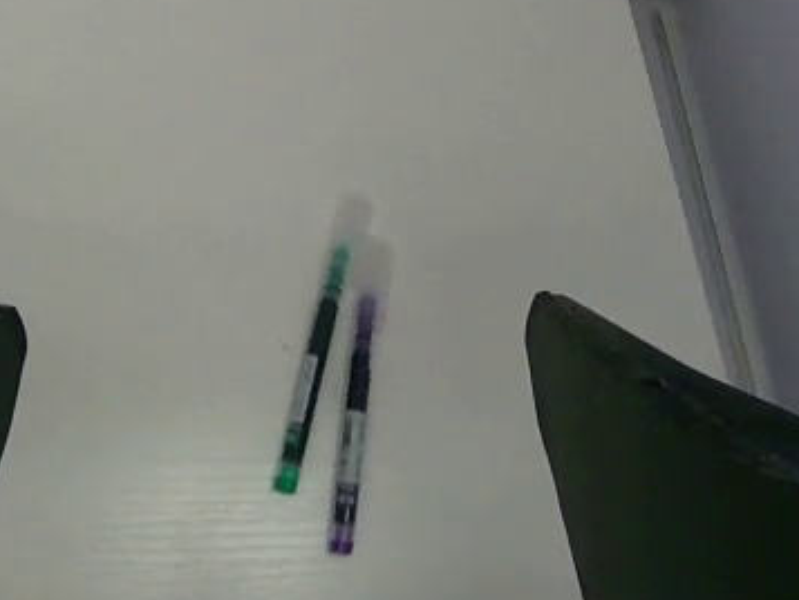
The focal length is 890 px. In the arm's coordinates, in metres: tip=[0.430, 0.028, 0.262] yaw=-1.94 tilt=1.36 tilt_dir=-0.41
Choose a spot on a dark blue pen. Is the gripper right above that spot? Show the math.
Dark blue pen: pixel (350, 428)
Going straight down, the gripper lands at: (186, 522)
Offset right in the image ≈ 0.067 m
Offset up in the image ≈ 0.039 m
Image right, in the arm's axes = (cos(yaw), sin(yaw)) = (cos(-1.94), sin(-1.94)) = (-0.361, -0.933)
Image up, in the arm's axes = (-sin(yaw), cos(yaw)) = (0.933, -0.361)
Move = offset right × image right + offset up × image up = 0.067 × (-0.361, -0.933) + 0.039 × (0.933, -0.361) = (0.012, -0.077) m
Goal = tip + move = (0.430, 0.028) + (0.012, -0.077) = (0.442, -0.049) m
Length of the move = √(0.012² + (-0.077)²) = 0.078 m
Lined up (within 0.02 m)? 0.078 ≥ 0.02, so no
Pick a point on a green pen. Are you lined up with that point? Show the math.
Green pen: pixel (314, 372)
Going straight down, the gripper lands at: (186, 522)
Offset right in the image ≈ 0.052 m
Offset up in the image ≈ 0.062 m
Image right, in the arm's axes = (cos(yaw), sin(yaw)) = (cos(-1.94), sin(-1.94)) = (-0.361, -0.933)
Image up, in the arm's axes = (-sin(yaw), cos(yaw)) = (0.933, -0.361)
Move = offset right × image right + offset up × image up = 0.052 × (-0.361, -0.933) + 0.062 × (0.933, -0.361) = (0.039, -0.071) m
Goal = tip + move = (0.430, 0.028) + (0.039, -0.071) = (0.469, -0.043) m
Length of the move = √(0.039² + (-0.071)²) = 0.081 m
Lined up (within 0.02 m)? 0.081 ≥ 0.02, so no
